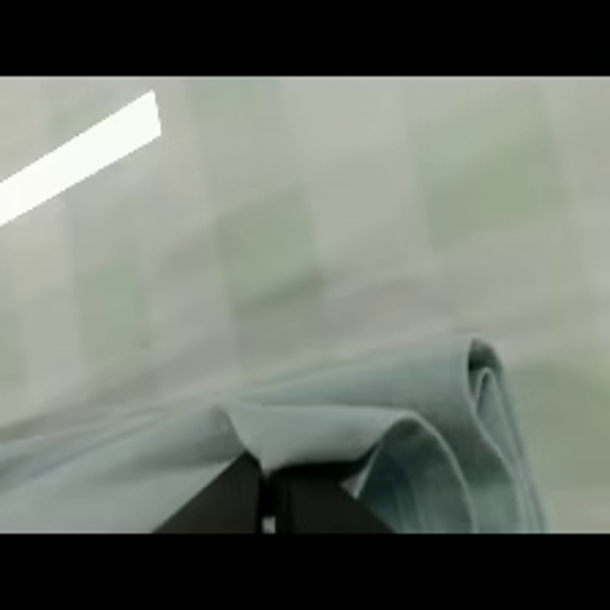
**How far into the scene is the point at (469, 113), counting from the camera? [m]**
0.191m

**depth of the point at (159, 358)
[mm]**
247mm

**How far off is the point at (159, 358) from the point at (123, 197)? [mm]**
71mm

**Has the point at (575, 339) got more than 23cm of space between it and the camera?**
no

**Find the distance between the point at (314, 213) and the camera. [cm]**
21.6cm

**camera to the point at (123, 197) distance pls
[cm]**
26.3cm

